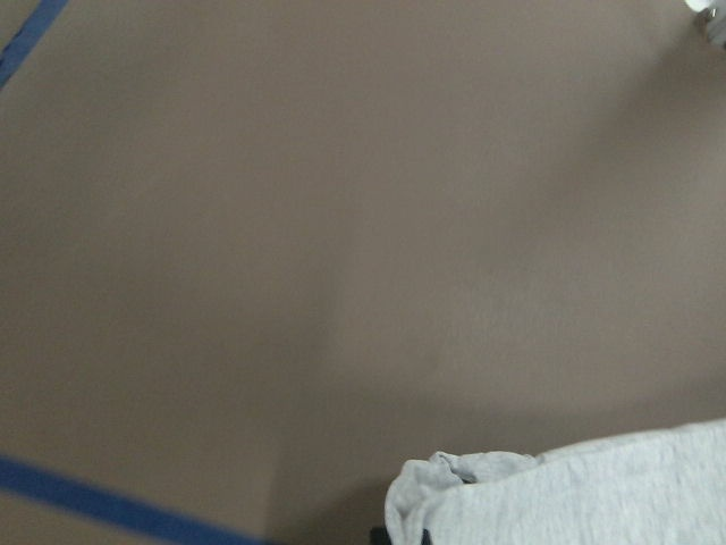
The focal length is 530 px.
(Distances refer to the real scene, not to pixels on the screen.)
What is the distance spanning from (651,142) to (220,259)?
0.275 meters

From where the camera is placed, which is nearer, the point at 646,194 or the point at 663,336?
the point at 663,336

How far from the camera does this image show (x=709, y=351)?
0.280 m

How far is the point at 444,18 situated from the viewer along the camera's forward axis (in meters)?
0.318

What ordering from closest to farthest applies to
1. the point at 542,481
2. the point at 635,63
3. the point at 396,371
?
1. the point at 542,481
2. the point at 396,371
3. the point at 635,63

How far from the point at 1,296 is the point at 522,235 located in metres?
0.232

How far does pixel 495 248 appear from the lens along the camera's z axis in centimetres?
26.6

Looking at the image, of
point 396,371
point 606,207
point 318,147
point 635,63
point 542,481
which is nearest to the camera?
point 542,481

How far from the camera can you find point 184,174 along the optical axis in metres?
0.232

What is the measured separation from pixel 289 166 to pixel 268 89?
1.76 inches

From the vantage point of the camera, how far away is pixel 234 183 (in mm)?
237

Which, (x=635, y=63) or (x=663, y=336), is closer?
(x=663, y=336)

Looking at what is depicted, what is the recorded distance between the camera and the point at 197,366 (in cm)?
20.3

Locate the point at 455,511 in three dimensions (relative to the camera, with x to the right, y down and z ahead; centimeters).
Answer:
(3.2, 8.3, 18.5)

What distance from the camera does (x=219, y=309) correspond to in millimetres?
215

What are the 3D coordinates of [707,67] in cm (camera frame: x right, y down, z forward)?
(24.6, -14.9, 37.6)

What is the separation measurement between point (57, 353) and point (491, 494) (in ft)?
0.544

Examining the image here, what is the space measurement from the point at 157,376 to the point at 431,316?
0.118 m

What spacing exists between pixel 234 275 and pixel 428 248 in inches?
3.64

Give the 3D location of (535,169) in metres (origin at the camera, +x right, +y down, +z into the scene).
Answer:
(0.096, -0.059, 0.294)

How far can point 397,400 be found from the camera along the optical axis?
8.69 inches

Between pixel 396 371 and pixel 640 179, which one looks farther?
pixel 640 179

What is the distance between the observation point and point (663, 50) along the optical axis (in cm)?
36.9
